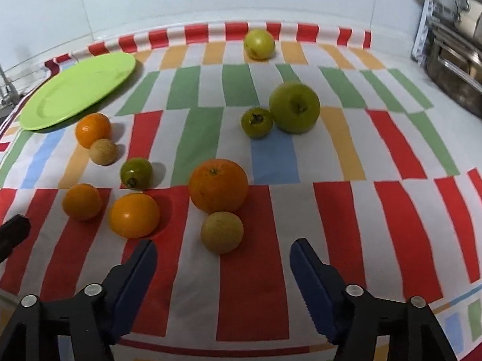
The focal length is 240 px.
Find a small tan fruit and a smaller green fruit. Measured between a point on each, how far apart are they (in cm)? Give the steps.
Small tan fruit: at (223, 228), depth: about 14.8 cm
Smaller green fruit: at (258, 122), depth: about 21.1 cm
Gap in the image plane: about 8.7 cm
Depth gap = 21.1 - 14.8 = 6.3 cm
Straight-line distance = sqrt(gap in the image plane^2 + depth gap^2) = sqrt(8.7^2 + 6.3^2) = 10.7 cm
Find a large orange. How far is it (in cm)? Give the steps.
Position in the image: (219, 184)
Edges: (188, 187), (247, 183)
Size in pixels = sqrt((247 - 188)^2 + (187 - 183)^2) = 59 px
Physical size: about 4.1 cm
Depth = focal length * physical size / size in pixels = 240 * 4.1 / 59 = 16.7 cm
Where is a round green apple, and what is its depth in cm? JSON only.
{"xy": [294, 105], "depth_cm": 20.3}
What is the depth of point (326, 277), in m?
0.079
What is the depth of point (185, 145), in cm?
22.6
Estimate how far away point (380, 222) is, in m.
0.161
